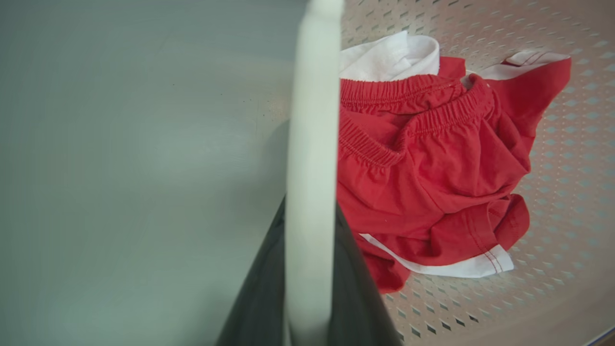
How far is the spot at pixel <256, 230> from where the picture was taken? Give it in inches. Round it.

Its depth is about 9 inches.

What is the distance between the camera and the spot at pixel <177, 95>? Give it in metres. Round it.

Depth: 0.18 metres.

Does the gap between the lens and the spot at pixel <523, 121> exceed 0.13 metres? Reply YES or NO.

YES

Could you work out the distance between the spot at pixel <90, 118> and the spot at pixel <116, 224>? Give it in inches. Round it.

I'd say 3 inches.

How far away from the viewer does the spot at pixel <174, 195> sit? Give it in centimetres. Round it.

The depth is 19 centimetres.

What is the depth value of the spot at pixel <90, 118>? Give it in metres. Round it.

Roughly 0.17 metres.

